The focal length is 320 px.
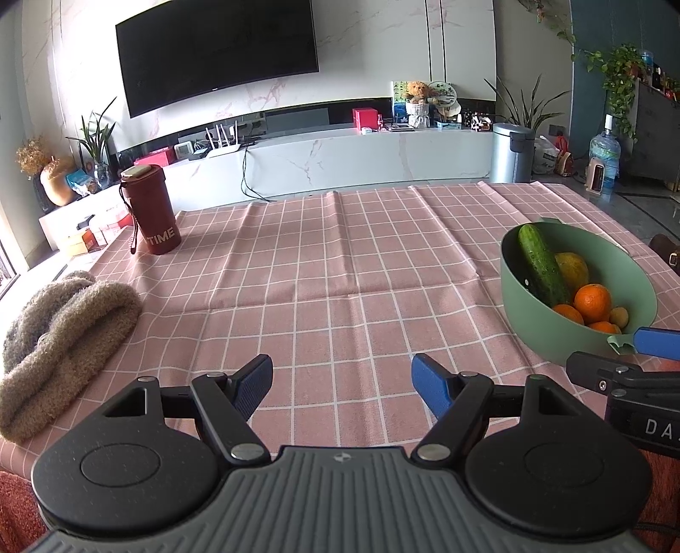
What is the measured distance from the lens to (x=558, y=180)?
171.7 cm

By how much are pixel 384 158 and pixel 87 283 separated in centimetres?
158.2

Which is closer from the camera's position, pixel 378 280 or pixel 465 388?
pixel 465 388

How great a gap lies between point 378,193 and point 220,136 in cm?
147.3

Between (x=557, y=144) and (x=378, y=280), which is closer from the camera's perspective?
(x=378, y=280)

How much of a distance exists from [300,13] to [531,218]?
158.8cm

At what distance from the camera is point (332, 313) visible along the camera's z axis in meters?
0.345

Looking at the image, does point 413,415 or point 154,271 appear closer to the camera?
point 413,415

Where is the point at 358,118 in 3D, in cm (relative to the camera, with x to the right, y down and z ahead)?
(9.3, -94.6, 164.7)

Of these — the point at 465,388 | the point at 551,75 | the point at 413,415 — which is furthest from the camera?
the point at 551,75

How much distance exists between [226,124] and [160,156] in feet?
1.502

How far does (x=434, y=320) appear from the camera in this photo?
0.322 m

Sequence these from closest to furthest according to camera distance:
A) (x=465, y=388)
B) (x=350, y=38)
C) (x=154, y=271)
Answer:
(x=465, y=388), (x=154, y=271), (x=350, y=38)

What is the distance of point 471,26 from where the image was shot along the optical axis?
1346mm

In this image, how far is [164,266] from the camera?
46.6 cm

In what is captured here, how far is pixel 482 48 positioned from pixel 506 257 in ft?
6.502

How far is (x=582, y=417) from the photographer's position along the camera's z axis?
2.45 inches

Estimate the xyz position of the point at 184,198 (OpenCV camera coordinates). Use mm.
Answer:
(-910, -492, 1632)

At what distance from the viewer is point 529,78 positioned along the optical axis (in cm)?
154.5

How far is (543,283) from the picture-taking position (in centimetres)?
27.2

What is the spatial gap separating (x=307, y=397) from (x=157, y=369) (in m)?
0.168

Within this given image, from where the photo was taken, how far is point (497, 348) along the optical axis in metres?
0.280

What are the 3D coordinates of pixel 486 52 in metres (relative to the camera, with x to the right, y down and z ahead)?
(0.918, -1.464, 1.454)
